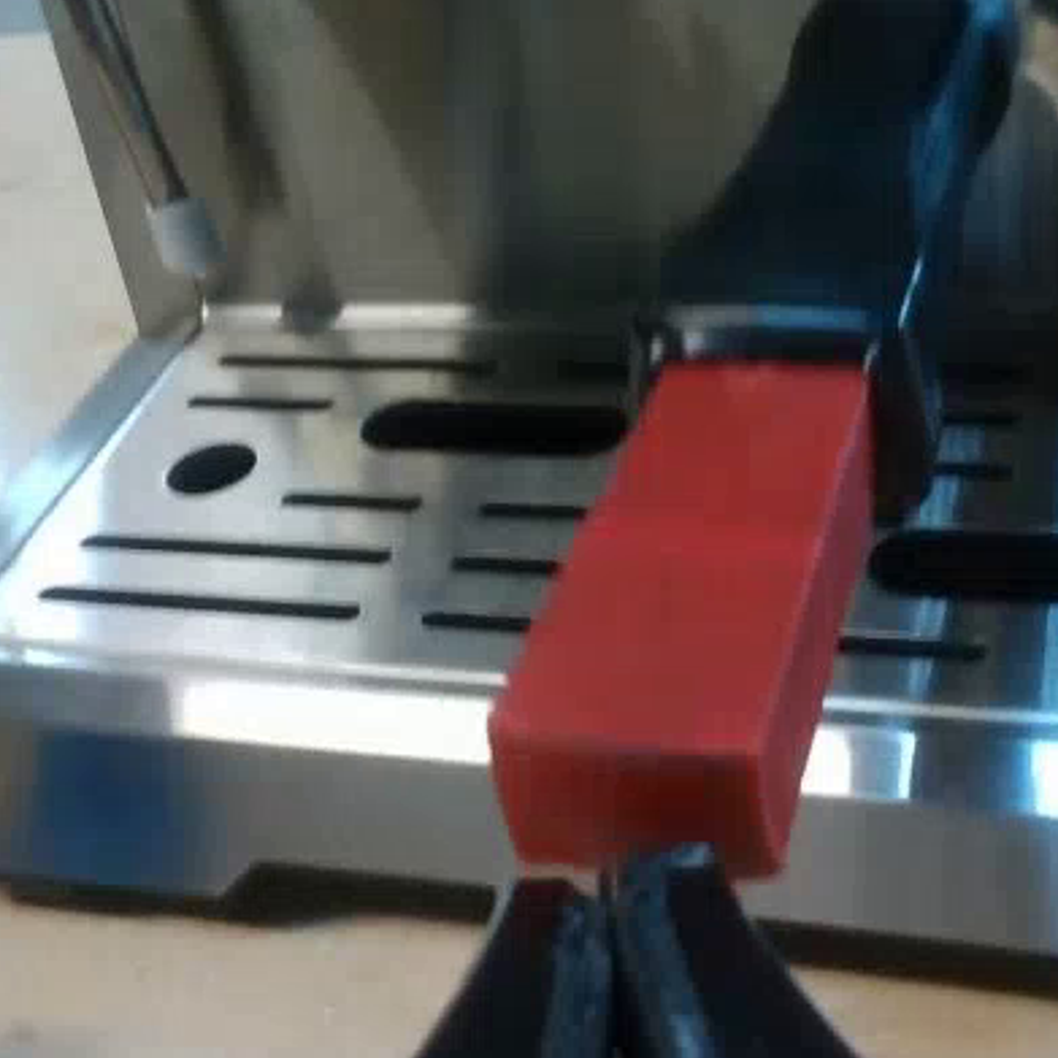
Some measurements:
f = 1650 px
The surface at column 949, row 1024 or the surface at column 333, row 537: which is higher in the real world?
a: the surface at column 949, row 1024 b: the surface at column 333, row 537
b: the surface at column 333, row 537
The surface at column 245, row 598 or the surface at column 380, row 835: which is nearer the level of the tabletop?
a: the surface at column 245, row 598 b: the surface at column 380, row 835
b: the surface at column 380, row 835
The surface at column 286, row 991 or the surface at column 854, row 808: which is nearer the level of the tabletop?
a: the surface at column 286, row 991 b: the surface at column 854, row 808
a: the surface at column 286, row 991
